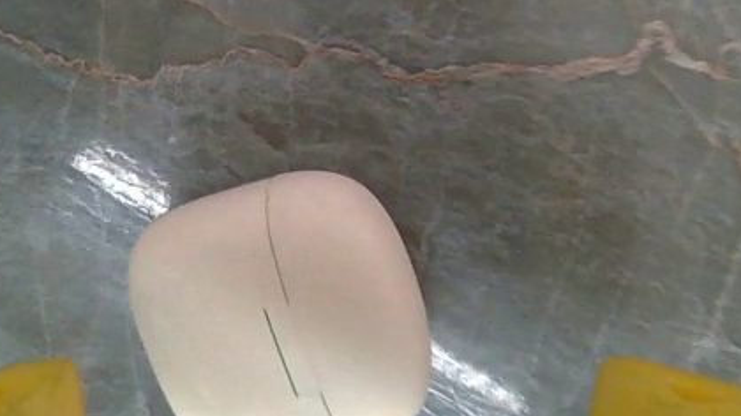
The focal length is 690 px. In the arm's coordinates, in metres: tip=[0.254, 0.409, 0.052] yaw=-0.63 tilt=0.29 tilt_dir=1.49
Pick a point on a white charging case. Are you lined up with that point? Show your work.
White charging case: at (279, 314)
Going straight down, the gripper lands at: (345, 356)
Offset right in the image ~ -0.010 m
Offset up in the image ~ 0.007 m
Image right, in the arm's axes = (cos(yaw), sin(yaw)) = (cos(-0.63), sin(-0.63)) = (0.808, -0.589)
Image up, in the arm's axes = (-sin(yaw), cos(yaw)) = (0.589, 0.808)
Move = offset right * image right + offset up * image up = -0.010 * (0.808, -0.589) + 0.007 * (0.589, 0.808) = (-0.004, 0.012) m
Target = tip + move = (0.254, 0.409) + (-0.004, 0.012) = (0.250, 0.421) m
Length of the move = sqrt((-0.004)**2 + 0.012**2) = 0.013 m
Lined up (within 0.02 m)? 0.013 < 0.02, so yes
